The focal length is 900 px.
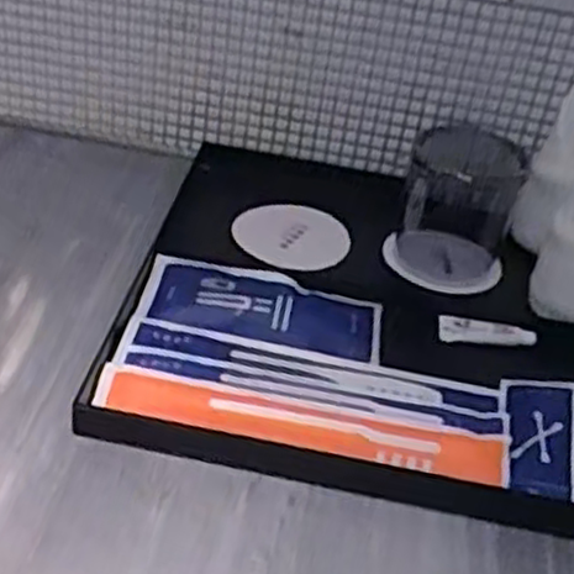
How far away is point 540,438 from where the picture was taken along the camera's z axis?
0.486m

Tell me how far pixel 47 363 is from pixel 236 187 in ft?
0.744

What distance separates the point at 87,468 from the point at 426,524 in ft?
0.558

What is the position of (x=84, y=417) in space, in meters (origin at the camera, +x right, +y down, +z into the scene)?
(-0.104, 0.067, 0.450)

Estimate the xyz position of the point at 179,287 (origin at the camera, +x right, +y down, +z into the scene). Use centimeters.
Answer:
(-6.6, 0.0, 54.5)

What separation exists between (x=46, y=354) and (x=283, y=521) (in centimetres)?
17.1

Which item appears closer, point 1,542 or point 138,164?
point 1,542

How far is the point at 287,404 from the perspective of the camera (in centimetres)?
47.6

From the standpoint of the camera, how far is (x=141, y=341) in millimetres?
508

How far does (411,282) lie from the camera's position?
61.4 cm

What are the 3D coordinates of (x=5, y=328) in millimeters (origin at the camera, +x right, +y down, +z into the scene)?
(-164, 24, 514)

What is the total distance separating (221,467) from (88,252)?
203 millimetres

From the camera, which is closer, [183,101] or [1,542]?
[1,542]

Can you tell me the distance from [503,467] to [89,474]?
213 millimetres

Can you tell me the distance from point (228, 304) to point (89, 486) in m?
0.150

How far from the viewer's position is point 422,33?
0.640 metres

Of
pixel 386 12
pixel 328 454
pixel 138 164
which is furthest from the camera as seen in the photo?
pixel 138 164

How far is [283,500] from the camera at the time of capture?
43.8 cm

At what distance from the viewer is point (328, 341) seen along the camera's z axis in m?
0.526

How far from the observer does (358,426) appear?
46.6 centimetres

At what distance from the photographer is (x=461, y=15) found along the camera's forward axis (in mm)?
625

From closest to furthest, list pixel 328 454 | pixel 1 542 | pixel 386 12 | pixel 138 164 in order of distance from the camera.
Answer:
1. pixel 1 542
2. pixel 328 454
3. pixel 386 12
4. pixel 138 164

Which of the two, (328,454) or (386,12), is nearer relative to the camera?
(328,454)
